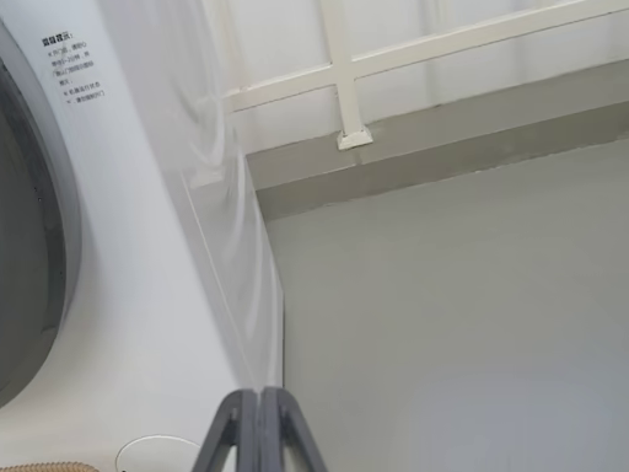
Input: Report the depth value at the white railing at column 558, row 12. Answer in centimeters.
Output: 120.6
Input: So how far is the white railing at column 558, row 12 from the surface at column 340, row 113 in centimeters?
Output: 42.6
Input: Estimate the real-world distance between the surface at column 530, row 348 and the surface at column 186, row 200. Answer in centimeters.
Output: 48.7
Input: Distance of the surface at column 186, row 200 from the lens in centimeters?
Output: 49.4
